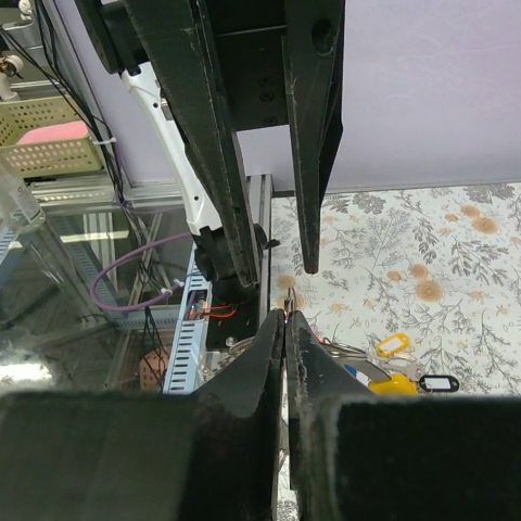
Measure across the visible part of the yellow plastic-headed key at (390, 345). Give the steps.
Actual size ≈ 4.8 cm
Edge pixels: (377, 353), (408, 337)
Size in pixels = sqrt((408 - 377)^2 + (353 - 337)^2) = 35 px
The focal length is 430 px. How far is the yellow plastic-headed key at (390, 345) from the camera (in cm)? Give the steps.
Distance = focal length * actual size / size in pixels = 430 * 4.8 / 35 = 59.0 cm
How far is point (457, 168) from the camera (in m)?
0.838
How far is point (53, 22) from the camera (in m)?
0.621
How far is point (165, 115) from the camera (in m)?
0.455
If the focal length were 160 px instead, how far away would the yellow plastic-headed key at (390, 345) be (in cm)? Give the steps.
Distance = focal length * actual size / size in pixels = 160 * 4.8 / 35 = 21.9 cm
